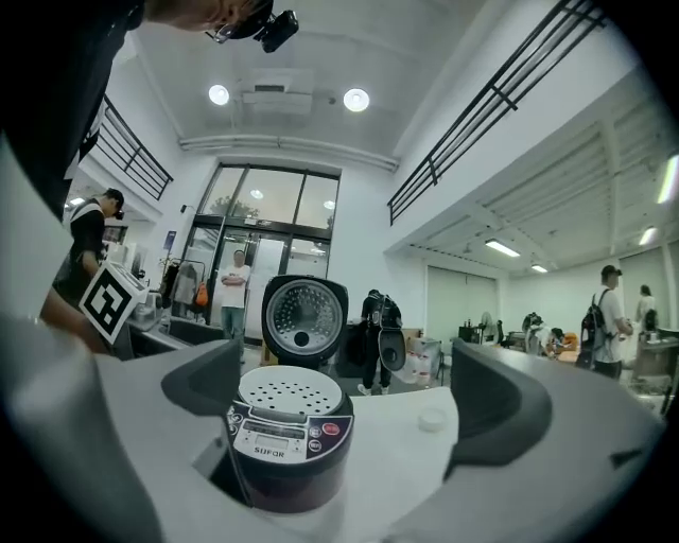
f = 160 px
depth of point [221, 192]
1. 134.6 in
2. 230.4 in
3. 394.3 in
1
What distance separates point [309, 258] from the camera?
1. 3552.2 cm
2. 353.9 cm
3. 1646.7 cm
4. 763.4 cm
2
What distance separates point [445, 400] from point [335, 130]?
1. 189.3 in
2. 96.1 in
1
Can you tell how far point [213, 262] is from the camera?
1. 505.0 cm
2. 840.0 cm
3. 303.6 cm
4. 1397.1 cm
3
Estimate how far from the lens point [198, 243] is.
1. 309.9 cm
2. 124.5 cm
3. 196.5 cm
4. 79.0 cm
1
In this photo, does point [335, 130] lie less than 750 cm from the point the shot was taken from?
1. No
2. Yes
2
